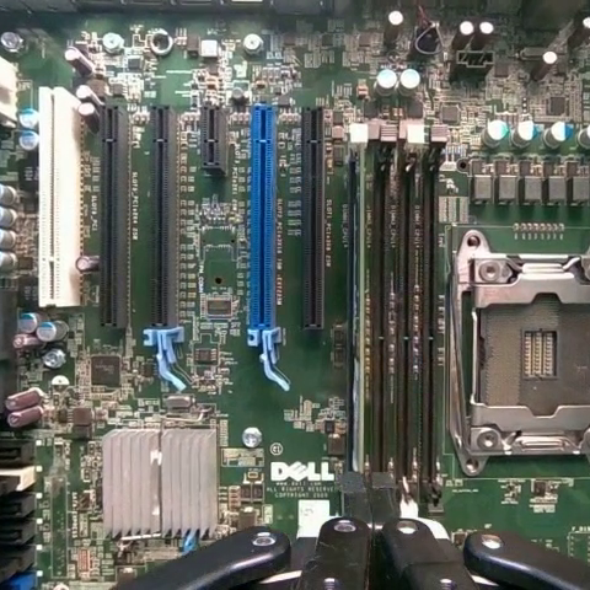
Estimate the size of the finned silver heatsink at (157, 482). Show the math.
True size ~ 4.4 cm
Opposite edges: (103, 482), (216, 482)
Size in pixels = 216 - 103 = 113 px
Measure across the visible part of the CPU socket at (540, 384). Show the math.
True size ~ 8.3 cm
Opposite edges: (540, 255), (540, 454)
Size in pixels = 454 - 255 = 199 px
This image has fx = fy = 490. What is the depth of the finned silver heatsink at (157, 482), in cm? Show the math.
Distance from the camera = focal length * true size / size in pixels = 490 * 4.4 / 113 = 19.1 cm
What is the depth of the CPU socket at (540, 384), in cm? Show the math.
Distance from the camera = focal length * true size / size in pixels = 490 * 8.3 / 199 = 20.4 cm
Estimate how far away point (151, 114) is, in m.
0.193
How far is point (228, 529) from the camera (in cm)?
20.4
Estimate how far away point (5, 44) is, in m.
0.199
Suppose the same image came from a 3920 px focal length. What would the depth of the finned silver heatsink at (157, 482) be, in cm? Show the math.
Distance from the camera = focal length * true size / size in pixels = 3920 * 4.4 / 113 = 152.6 cm
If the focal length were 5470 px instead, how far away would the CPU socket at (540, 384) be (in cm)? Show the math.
Distance from the camera = focal length * true size / size in pixels = 5470 * 8.3 / 199 = 228.1 cm
